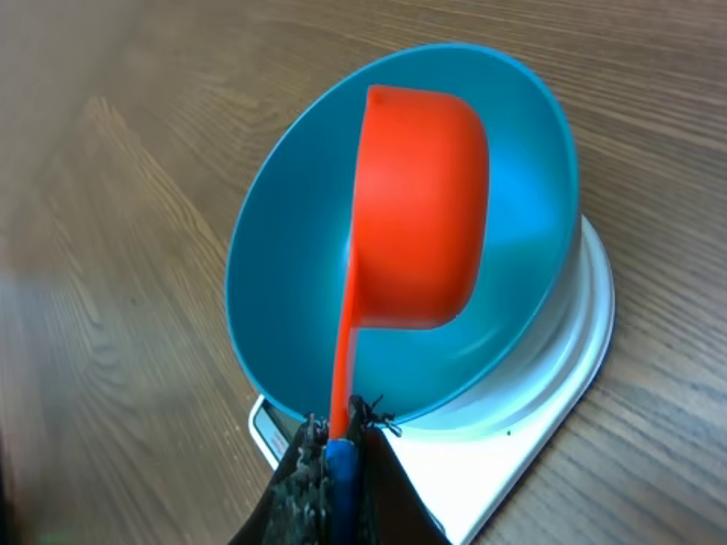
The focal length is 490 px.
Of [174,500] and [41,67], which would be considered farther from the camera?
[41,67]

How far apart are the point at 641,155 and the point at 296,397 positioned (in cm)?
20.9

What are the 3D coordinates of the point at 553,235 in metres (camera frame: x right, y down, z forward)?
(0.082, -0.016, 0.212)

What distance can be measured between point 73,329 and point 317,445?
22.02 inches

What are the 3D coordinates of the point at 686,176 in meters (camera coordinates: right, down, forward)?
(0.155, -0.046, 0.236)

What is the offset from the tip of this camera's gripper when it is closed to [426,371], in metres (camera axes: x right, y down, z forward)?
(0.032, 0.013, 0.140)

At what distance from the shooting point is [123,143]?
2.128 ft

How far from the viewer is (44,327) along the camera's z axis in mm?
588

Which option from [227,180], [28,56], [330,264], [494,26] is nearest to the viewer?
[330,264]

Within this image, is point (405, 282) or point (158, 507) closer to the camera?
point (405, 282)

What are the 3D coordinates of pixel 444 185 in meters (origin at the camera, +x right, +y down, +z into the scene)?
(0.017, -0.019, 0.105)

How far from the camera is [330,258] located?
0.28 meters

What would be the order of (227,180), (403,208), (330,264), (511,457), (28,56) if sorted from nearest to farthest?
(403,208)
(511,457)
(330,264)
(227,180)
(28,56)

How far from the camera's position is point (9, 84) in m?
0.74

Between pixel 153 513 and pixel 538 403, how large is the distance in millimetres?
305

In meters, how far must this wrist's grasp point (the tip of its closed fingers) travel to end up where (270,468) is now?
0.25

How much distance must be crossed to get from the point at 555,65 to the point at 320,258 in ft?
0.61

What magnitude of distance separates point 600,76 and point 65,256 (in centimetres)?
63.0

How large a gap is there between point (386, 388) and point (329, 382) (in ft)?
0.09

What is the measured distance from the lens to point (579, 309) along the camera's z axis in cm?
20.5

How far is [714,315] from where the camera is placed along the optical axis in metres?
0.21

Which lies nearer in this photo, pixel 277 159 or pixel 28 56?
pixel 277 159

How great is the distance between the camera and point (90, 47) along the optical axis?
0.77 meters

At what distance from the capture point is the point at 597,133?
26.9 cm

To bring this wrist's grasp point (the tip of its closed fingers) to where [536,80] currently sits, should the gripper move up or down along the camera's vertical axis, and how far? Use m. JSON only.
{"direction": "up", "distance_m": 0.102}

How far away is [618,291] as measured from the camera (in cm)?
23.5

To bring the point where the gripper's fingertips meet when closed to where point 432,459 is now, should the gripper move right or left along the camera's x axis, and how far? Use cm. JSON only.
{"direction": "right", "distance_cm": 3.4}
